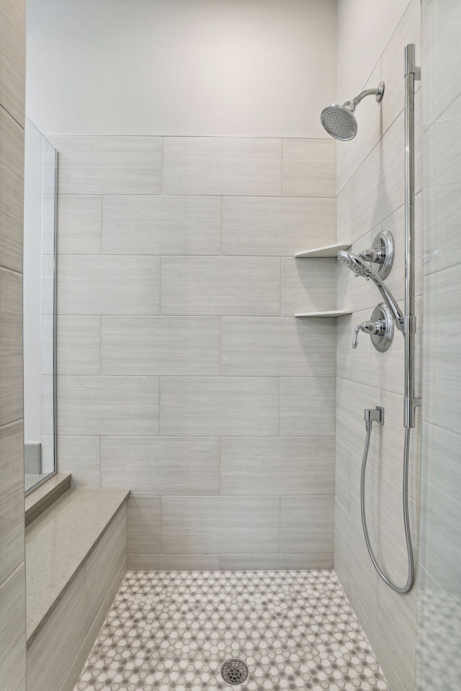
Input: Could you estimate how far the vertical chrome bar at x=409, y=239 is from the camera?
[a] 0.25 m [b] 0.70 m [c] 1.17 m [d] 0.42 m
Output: c
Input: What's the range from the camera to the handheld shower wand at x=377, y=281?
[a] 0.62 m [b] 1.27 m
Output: b
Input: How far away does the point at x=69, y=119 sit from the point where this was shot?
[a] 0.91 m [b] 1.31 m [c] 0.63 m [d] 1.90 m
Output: d
